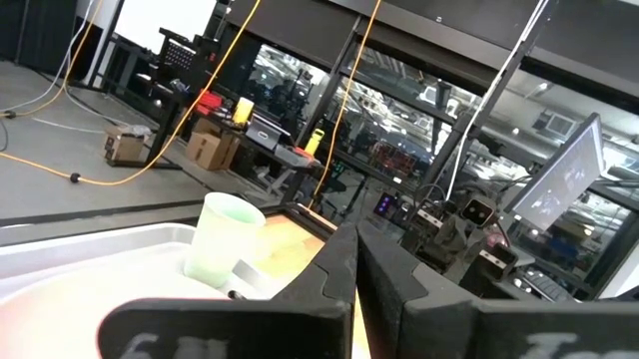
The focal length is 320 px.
Query: Are my fingertips within 20 cm of the cup at [218, 244]? (yes/no)
Result: No
